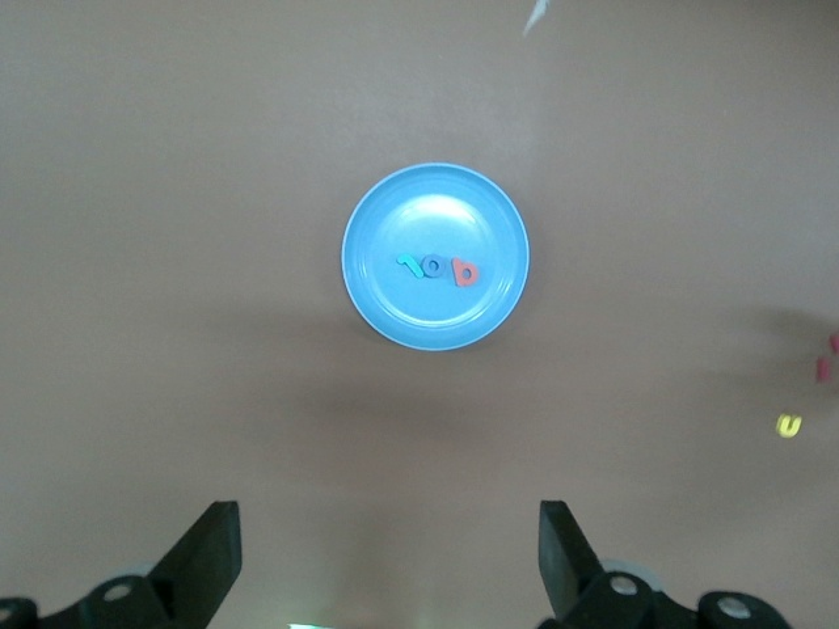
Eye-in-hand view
Distance and direction, both horizontal and vertical, from the gripper's aim to the blue plate near 435,256?
a: right: 0.9 inches, up: 3.8 inches
b: left: 0.9 inches, down: 3.8 inches
c: right: 0.9 inches, down: 3.8 inches
d: left: 0.9 inches, up: 3.8 inches
a
Going 10 inches along the direction the fingers point: short of the blue plate near 435,256 still?
a: Yes
b: No
a
